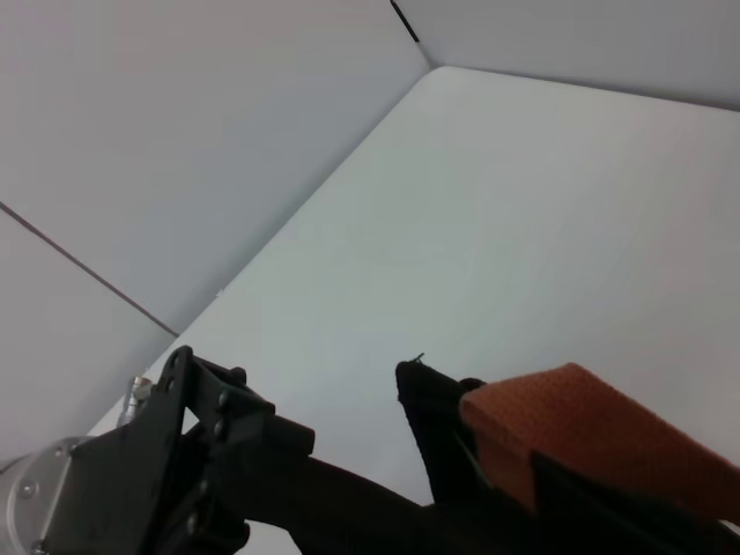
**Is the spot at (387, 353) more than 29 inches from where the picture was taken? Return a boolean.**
false

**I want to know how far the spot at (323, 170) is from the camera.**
30 inches

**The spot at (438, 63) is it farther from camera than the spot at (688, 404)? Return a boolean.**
true

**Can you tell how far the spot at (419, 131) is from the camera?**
28 inches

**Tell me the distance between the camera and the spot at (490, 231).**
22 inches

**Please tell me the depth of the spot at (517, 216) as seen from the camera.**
22 inches

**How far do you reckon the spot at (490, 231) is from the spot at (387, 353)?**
5 inches

